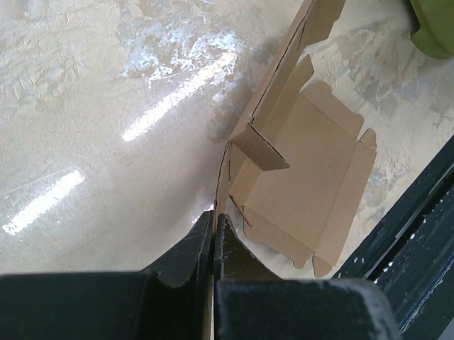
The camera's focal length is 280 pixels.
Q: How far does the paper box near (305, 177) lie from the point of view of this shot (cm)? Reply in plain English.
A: The depth of the paper box near (305, 177) is 26.0 centimeters.
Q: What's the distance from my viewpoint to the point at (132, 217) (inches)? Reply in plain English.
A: From the viewpoint of this photo, the point at (132, 217) is 8.7 inches away.
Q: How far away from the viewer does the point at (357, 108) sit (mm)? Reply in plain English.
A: The point at (357, 108) lies at roughly 283 millimeters from the camera.
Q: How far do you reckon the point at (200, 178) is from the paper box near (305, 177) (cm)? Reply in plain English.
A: The distance from the point at (200, 178) to the paper box near (305, 177) is 9.9 centimeters.
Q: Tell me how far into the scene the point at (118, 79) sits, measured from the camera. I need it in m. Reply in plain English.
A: Seen from the camera, the point at (118, 79) lies at a depth of 0.215 meters.
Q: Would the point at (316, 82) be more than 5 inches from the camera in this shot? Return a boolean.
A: true
